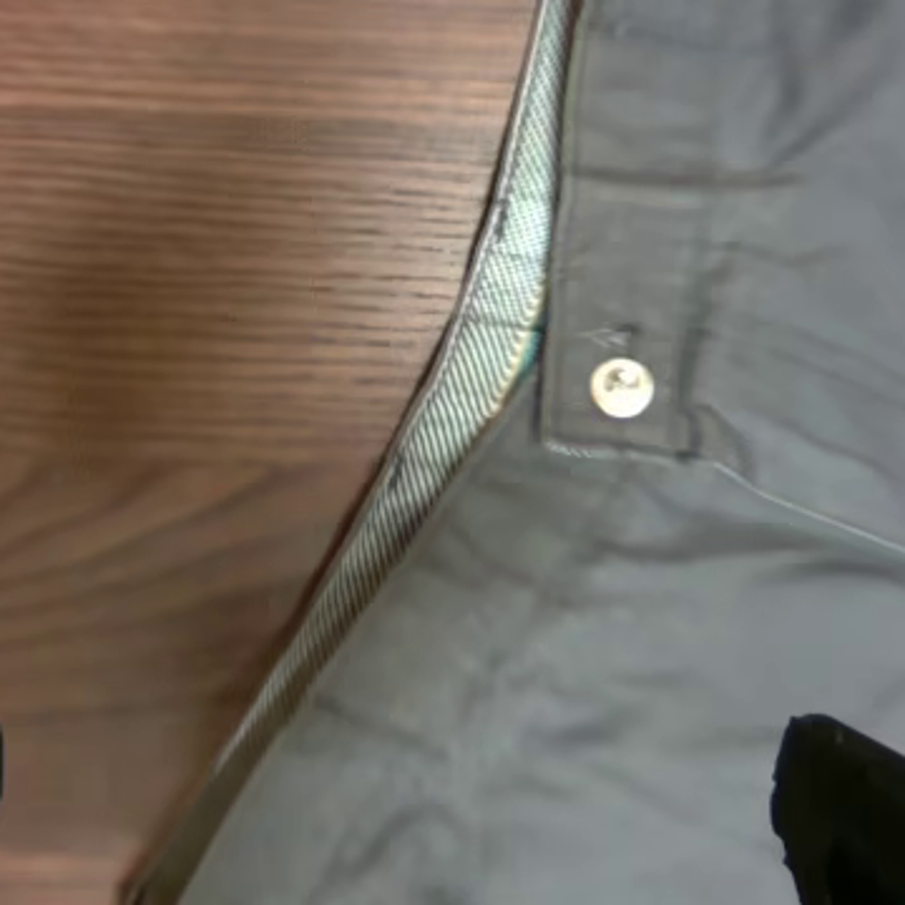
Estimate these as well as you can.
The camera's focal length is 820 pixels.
(1) The small shiny button near (622, 378) left of the hand?
Solution: No.
(2) The stitched grey cloth near (868, 539) is fixed in place; which horizontal direction should the small shiny button near (622, 378) be shifted to reach it?
Solution: Right.
(3) Is 25 centimetres of forward travel enough to carry the fingertips beyond the point where they line up with the small shiny button near (622, 378)?
Solution: Yes.
(4) In image coordinates, must the small shiny button near (622, 378) move up or down to reach the stitched grey cloth near (868, 539)?
Solution: Down.
